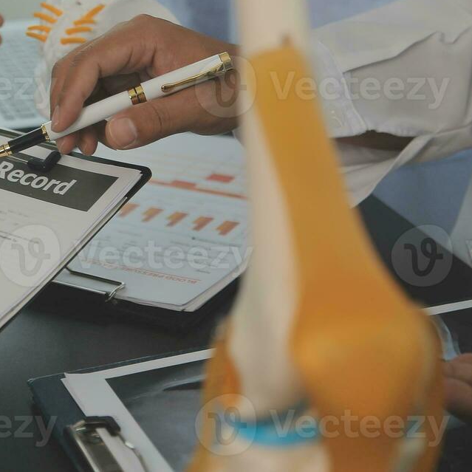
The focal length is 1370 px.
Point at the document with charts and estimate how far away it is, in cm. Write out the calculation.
Position in the image: (173, 226)
Edge pixels: (117, 298), (238, 141)
Apparent span = √((238 - 117)² + (298 - 141)²) = 198 px
True span ≈ 12.8 cm
Distance = focal length × true span / apparent span = 1370 × 12.8 / 198 = 88.6 cm
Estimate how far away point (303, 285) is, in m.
0.50
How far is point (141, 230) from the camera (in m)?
0.89
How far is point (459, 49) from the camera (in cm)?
97.6
